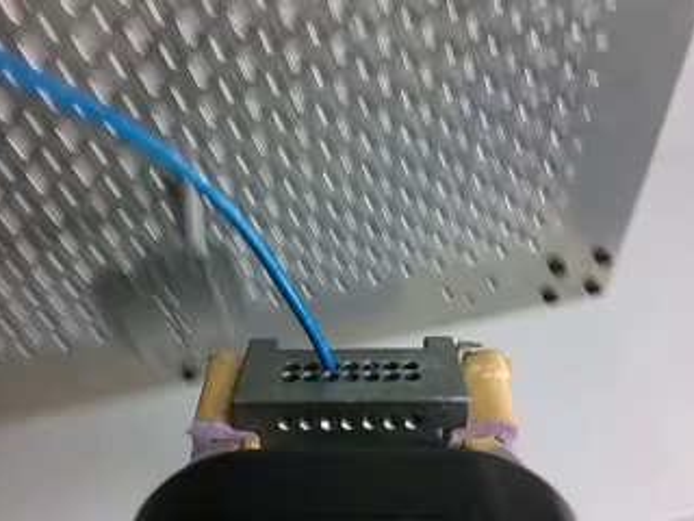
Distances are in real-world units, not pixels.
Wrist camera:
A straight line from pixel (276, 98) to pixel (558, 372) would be 27.8 centimeters long.
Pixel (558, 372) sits 44.7 centimeters from the camera.
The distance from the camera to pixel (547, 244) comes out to 40.3 centimeters.
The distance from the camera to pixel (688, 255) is 46.7 centimeters.
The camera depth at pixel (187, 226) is 33.1 centimeters.
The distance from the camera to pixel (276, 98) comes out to 29.2 centimeters.
